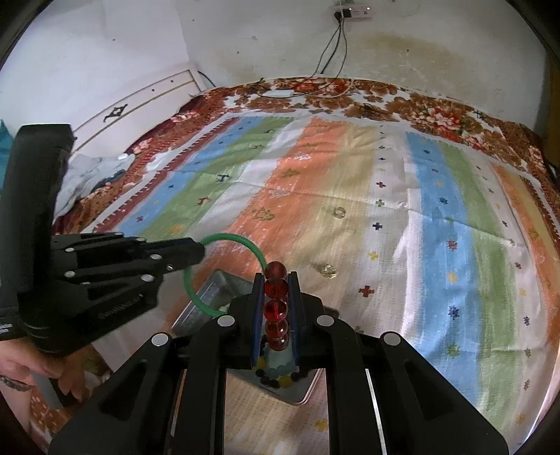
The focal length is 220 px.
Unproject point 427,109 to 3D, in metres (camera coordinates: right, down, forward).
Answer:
(0.609, -0.491, 0.623)

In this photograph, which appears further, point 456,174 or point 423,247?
point 456,174

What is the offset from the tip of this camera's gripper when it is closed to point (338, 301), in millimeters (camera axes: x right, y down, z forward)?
(73, 54, 122)

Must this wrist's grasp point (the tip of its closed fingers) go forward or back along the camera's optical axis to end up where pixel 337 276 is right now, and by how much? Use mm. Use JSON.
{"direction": "forward", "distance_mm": 147}

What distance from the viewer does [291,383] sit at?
0.606 ft

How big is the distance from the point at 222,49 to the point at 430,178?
4.049ft

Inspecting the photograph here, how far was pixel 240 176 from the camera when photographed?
464 millimetres

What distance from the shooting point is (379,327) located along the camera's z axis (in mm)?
212

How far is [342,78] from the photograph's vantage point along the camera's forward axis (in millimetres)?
812

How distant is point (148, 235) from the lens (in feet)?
1.210

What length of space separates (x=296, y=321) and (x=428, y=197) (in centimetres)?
40.2

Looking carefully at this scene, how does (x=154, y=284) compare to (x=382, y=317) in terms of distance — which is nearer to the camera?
(x=154, y=284)

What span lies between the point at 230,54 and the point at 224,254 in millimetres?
1196

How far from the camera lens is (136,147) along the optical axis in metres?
0.707

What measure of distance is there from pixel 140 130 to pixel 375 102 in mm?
1067

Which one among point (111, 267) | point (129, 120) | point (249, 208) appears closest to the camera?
point (111, 267)

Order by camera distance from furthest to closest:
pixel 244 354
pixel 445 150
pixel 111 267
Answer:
1. pixel 445 150
2. pixel 111 267
3. pixel 244 354

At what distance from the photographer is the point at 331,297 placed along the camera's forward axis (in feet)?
0.840

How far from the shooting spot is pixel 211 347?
6.2 cm

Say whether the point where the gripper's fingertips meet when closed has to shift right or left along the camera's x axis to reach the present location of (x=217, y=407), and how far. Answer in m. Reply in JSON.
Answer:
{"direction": "left", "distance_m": 0.018}

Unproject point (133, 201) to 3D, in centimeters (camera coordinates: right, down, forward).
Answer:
(-37.9, -7.2, 46.7)

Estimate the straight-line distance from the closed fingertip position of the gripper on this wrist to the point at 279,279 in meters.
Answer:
0.014

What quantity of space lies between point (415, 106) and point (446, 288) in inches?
30.85

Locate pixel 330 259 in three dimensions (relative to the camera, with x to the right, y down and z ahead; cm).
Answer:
(7.2, 4.2, 29.5)

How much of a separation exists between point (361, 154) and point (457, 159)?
322mm

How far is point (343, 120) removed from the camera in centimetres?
62.6

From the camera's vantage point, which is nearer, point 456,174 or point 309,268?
point 309,268
